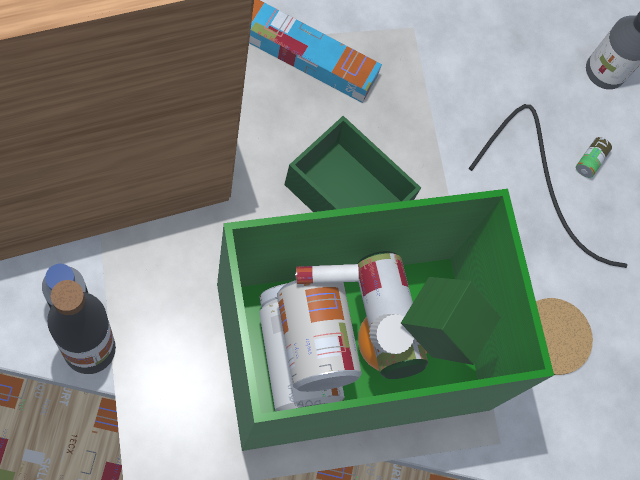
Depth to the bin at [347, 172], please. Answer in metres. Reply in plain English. 1.26 meters, roughly.
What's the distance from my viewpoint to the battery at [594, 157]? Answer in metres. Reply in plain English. Depth: 1.28 meters.
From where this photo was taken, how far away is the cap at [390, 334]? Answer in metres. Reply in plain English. That's 1.02 meters.
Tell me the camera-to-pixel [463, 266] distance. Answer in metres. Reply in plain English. 1.19 meters or so.
